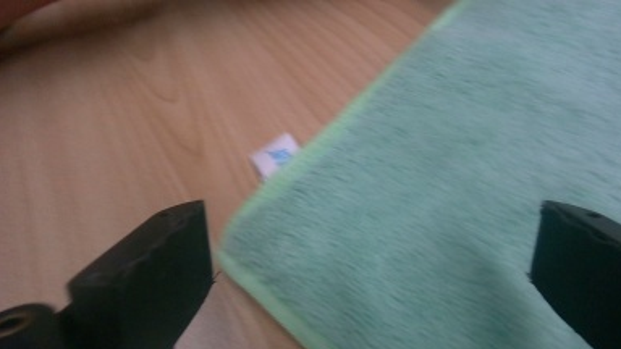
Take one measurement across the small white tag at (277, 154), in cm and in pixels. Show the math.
Real span: about 2.0 cm
Opposite edges: (257, 168), (295, 143)
Apparent span = sqrt((295 - 257)^2 + (168 - 143)^2) = 45 px
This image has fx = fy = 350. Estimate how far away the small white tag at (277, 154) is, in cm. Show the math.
Distance from the camera = focal length * real span / apparent span = 350 * 2.0 / 45 = 15.6 cm
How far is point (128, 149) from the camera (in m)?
0.17
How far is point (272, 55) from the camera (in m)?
0.18
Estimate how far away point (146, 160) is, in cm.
16.4
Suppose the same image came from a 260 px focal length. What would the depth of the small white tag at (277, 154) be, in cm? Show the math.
Distance from the camera = focal length * real span / apparent span = 260 * 2.0 / 45 = 11.6 cm
